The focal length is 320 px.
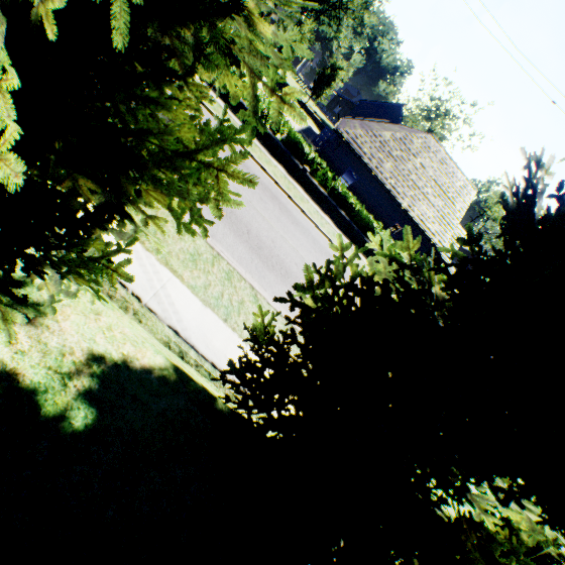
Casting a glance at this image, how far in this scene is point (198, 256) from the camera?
7.84 metres

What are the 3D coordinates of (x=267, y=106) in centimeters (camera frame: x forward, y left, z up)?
(1856, 88, 1031)

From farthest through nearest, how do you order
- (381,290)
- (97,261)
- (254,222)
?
(254,222), (381,290), (97,261)

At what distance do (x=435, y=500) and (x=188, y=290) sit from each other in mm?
5406

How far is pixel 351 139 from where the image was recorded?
20681 mm

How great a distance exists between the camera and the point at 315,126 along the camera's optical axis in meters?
45.7

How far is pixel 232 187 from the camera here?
39.6ft

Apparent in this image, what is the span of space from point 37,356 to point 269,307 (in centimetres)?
606

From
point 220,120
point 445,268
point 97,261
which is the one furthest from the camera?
point 220,120

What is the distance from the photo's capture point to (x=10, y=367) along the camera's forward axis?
3.08 metres

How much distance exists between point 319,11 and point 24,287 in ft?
253

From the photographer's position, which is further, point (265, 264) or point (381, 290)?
point (265, 264)

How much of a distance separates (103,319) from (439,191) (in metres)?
24.8

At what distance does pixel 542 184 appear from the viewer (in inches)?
133

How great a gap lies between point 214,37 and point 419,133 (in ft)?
87.0

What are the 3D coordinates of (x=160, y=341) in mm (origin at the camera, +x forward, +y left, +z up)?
(5744, 2198, -1057)

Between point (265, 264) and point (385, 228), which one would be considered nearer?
point (265, 264)

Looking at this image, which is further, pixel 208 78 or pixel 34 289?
pixel 34 289

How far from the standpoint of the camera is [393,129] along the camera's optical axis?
1049 inches

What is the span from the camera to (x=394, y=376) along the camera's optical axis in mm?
2810

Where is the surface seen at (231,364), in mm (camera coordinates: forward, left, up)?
(3329, 531, -843)

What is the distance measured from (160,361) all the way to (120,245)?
217 cm

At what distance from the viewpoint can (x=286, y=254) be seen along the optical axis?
39.6ft
